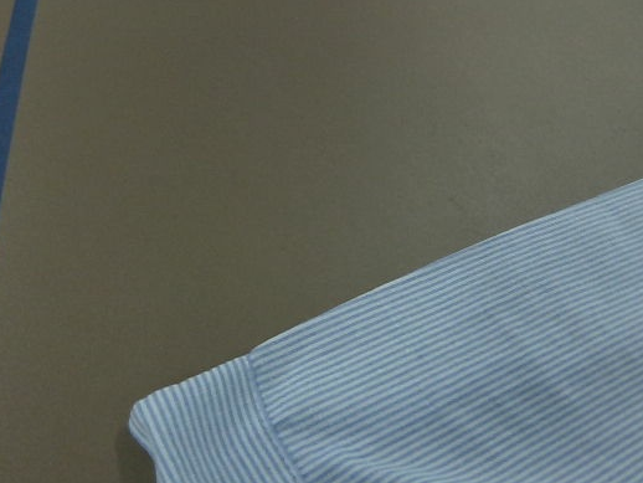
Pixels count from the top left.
Find the depth of the spot at (76, 78).
254 mm

Find the depth of the spot at (492, 114).
279 mm

Find the depth of the spot at (536, 154).
267 mm

